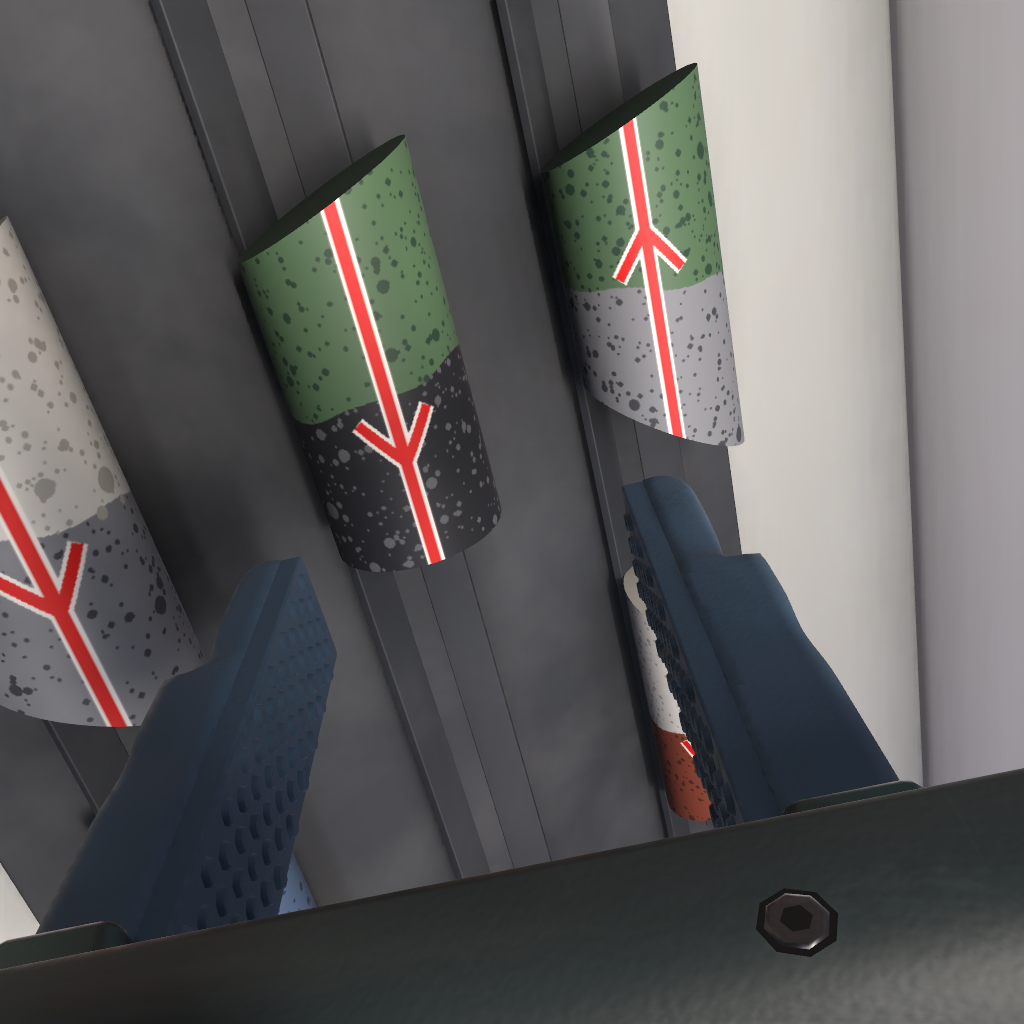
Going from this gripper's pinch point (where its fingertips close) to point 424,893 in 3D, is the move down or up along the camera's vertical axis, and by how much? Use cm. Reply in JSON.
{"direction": "down", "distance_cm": 1.7}

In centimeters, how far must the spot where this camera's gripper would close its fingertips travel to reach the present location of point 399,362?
6.2

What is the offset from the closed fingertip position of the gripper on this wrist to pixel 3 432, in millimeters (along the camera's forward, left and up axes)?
(9, 83, 24)

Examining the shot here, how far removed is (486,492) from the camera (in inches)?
8.66

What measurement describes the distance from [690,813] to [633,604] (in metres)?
0.081

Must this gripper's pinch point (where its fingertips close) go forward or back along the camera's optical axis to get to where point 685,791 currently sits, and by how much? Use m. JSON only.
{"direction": "forward", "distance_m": 0.152}

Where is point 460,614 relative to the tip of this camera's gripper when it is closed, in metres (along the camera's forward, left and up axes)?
(0.116, 0.009, -0.020)

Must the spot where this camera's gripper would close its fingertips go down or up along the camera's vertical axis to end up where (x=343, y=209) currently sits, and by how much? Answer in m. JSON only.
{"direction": "up", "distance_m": 0.069}

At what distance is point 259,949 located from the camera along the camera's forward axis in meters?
0.063

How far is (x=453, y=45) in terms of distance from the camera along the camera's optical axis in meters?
0.226

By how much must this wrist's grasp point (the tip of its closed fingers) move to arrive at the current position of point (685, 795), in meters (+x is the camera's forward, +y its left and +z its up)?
(0.154, -0.064, -0.084)

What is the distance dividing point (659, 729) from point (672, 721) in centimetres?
1.1

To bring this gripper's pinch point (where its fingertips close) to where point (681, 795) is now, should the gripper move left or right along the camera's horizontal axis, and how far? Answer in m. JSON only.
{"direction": "right", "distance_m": 0.063}

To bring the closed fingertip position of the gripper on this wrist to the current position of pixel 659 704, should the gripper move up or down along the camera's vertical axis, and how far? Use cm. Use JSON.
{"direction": "down", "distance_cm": 5.1}

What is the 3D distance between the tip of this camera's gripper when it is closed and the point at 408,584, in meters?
0.112

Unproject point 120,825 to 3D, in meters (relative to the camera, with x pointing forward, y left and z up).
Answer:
(0.097, 0.041, -0.033)

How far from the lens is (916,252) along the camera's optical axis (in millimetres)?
332

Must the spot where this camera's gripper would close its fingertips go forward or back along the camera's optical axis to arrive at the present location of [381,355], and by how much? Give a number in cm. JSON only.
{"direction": "forward", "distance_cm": 4.1}

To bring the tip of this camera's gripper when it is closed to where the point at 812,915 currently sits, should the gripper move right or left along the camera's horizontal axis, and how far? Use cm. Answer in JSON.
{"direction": "right", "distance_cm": 2.4}
